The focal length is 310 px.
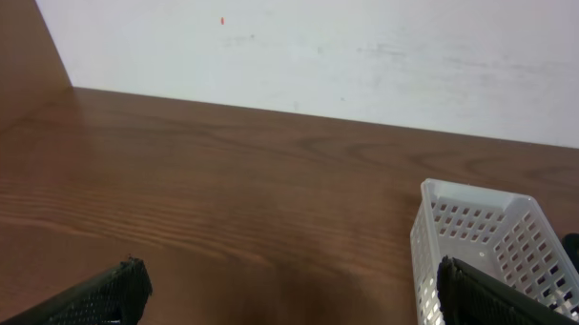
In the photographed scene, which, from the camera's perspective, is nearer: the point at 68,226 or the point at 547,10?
the point at 68,226

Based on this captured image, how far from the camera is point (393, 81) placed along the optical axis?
560 mm

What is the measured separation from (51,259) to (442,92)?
63.7cm

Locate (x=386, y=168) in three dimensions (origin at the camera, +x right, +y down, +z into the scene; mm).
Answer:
(163, 10, 518)

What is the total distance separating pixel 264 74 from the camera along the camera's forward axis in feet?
1.941

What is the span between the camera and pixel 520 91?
537 millimetres

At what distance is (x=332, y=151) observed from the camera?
544mm

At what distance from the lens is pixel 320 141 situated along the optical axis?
0.565 m

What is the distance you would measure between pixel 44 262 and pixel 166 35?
417 millimetres

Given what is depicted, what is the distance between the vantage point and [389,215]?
438 mm

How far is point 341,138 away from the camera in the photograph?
1.893 feet

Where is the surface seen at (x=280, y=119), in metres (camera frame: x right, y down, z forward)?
(-0.017, -0.085, 0.614)

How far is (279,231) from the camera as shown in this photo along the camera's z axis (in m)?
0.406

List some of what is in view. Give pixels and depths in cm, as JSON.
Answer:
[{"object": "pale wall", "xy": [363, 51], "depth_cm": 53.7}]

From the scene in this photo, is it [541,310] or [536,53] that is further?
[536,53]

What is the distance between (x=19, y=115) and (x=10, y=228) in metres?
0.287

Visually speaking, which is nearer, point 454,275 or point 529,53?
point 454,275

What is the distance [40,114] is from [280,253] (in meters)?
0.541
